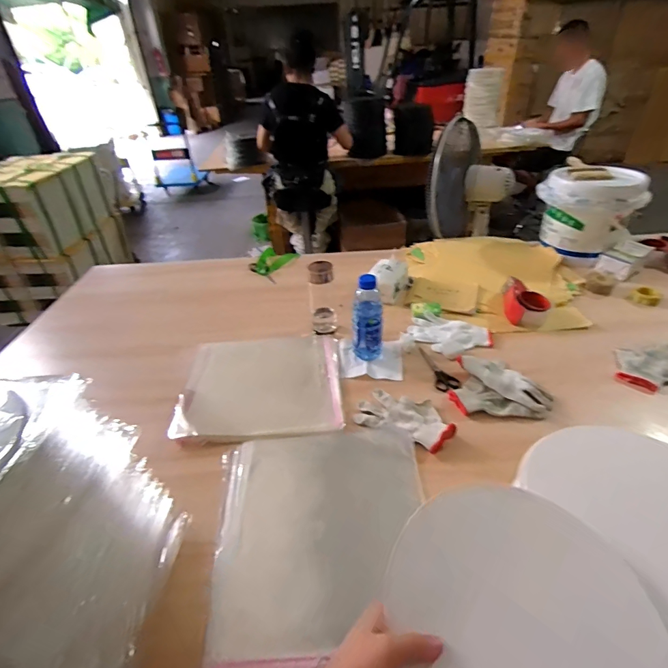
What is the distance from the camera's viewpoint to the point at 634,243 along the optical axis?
1192 mm

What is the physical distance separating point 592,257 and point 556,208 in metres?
0.185

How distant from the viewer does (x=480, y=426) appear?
0.740 metres

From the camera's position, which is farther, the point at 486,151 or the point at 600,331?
the point at 486,151

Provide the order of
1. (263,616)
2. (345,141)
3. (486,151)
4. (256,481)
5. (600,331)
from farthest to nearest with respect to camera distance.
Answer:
(486,151), (345,141), (600,331), (256,481), (263,616)

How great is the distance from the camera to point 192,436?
2.381 ft

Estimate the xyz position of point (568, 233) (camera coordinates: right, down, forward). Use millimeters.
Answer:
(716, -307, 1184)

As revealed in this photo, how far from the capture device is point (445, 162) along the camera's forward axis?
1336 mm

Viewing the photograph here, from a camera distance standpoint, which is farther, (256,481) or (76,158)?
(76,158)

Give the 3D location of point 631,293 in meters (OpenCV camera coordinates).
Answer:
(0.799, -0.109, 1.053)

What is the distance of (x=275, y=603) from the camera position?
21.03 inches

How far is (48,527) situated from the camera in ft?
1.273

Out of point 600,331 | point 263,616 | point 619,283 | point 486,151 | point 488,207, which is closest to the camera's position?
point 263,616

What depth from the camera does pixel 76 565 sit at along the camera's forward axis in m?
0.415

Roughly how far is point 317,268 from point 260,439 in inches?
16.68

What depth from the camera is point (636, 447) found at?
1.639 ft

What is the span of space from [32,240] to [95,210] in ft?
1.390

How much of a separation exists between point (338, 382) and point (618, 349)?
656mm

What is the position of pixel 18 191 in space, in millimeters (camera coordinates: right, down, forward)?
(-1413, -638, 1671)

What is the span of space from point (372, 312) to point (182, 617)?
0.605 meters

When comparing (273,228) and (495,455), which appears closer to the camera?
(495,455)

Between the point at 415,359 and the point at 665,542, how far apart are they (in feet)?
1.731

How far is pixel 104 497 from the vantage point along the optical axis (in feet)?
1.519
